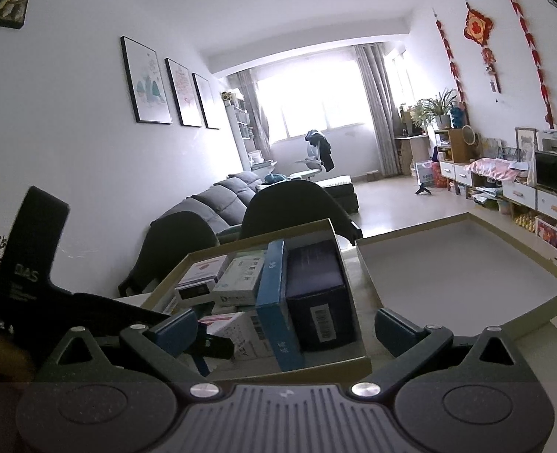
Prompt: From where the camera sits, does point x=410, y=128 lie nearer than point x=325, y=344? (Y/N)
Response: N

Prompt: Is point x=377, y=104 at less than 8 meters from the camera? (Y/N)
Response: Y

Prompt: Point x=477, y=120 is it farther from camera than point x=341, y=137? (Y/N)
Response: N

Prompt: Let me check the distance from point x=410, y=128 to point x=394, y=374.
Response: 4.96 meters

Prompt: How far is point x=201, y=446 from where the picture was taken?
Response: 0.04 meters

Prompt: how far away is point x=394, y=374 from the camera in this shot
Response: 0.06 meters

